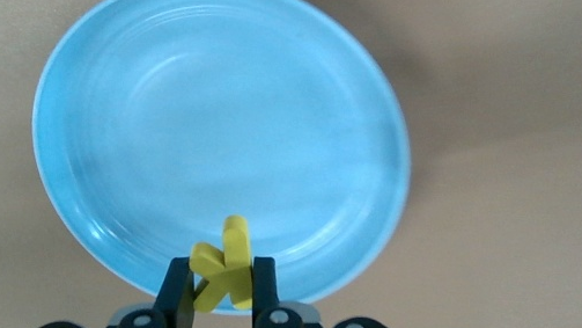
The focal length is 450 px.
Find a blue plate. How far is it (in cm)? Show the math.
Position in the image: (203, 100)
Edges: (34, 128), (408, 145)
Size in pixels = sqrt((408 - 34)**2 + (145 - 128)**2) = 374 px
Actual size ~ 19.1 cm
Distance from the camera = focal length * actual size / size in pixels = 450 * 19.1 / 374 = 23.0 cm
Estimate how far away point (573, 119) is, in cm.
22.0
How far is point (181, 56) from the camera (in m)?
0.232
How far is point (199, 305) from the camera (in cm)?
15.1
